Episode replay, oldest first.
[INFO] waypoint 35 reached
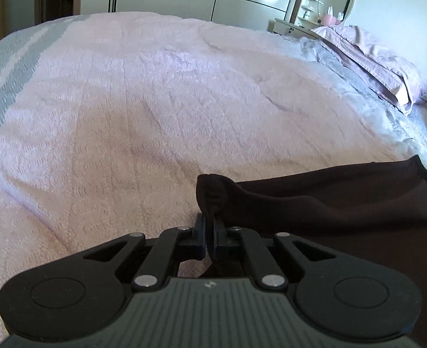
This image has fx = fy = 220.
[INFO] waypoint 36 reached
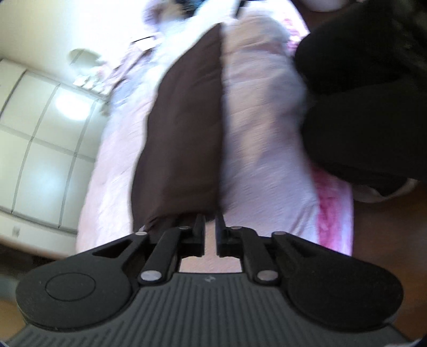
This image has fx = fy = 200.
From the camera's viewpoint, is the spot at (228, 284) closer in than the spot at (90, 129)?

Yes.

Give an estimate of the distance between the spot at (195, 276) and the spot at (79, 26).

About 86.4 inches.

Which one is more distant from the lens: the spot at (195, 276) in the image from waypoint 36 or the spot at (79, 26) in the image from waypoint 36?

The spot at (79, 26) in the image from waypoint 36.

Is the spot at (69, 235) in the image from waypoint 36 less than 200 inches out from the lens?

Yes.

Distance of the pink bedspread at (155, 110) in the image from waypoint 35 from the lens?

About 11.6 inches.

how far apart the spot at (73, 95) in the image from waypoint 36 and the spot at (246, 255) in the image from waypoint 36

About 105.8 inches.

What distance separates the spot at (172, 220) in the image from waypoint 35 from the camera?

About 7.7 inches.

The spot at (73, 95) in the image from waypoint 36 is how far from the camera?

About 75.2 inches.

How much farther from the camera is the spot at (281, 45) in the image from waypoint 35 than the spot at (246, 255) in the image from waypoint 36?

29.4 inches.

